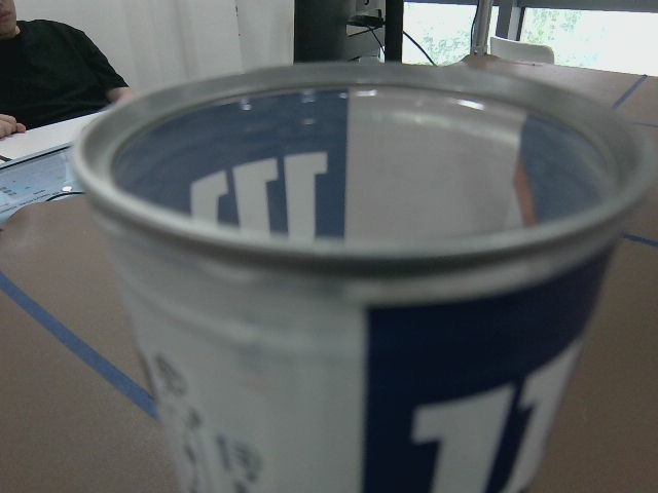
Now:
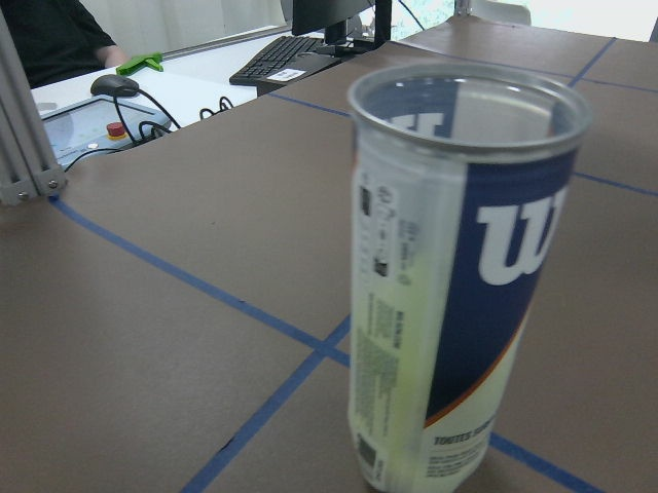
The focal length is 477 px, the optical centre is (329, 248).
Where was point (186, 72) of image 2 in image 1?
hidden
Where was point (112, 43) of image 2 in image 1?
[124, 84]
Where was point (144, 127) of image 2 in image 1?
hidden
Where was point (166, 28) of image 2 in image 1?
[185, 70]
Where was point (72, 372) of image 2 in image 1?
out of view
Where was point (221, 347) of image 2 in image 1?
[111, 471]
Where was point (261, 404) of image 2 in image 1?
out of view
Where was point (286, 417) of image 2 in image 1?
out of view
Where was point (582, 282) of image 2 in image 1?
[616, 384]
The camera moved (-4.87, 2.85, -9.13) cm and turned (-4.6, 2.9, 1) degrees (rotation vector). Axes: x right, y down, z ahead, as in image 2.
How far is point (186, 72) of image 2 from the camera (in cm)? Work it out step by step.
In image 1: hidden, so can't triangulate
Estimated depth ≈ 123.2 cm
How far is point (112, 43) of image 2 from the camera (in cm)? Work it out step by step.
In image 1: (124, 84)
Lens distortion: small
Corrected for the turn = (124, 84) rotated by (4.6, -2.9, -1) degrees = (84, 39)
Parallax in x = 84 − 112 = -28 px
Pixels from centre = 84 − 329 = -245 px
Depth = (focal length × move right − pixels from centre × move ahead) / parallax = (477 × (-4.87) − (-245) × (-9.13)) / (-28) = (-2322.99 − 2236.85) / (-28) = -4559.84 / (-28) = 162.9 cm
